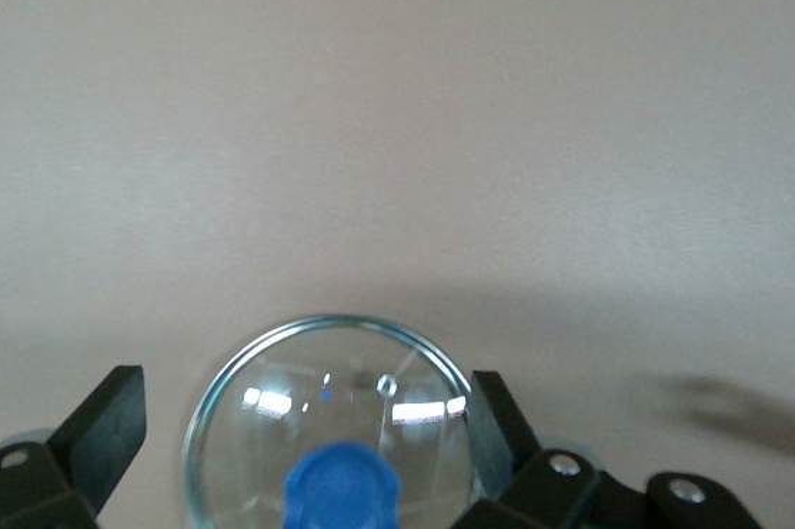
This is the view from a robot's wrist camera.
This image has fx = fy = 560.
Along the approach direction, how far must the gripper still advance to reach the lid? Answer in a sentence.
Moving straight along its axis, the tool tip reaches the level of the lid after 14.4cm.

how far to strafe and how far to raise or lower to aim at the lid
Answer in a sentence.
The lateral and vertical move bringing the gripper in line with the lid is 0.9cm right and 7.3cm down.

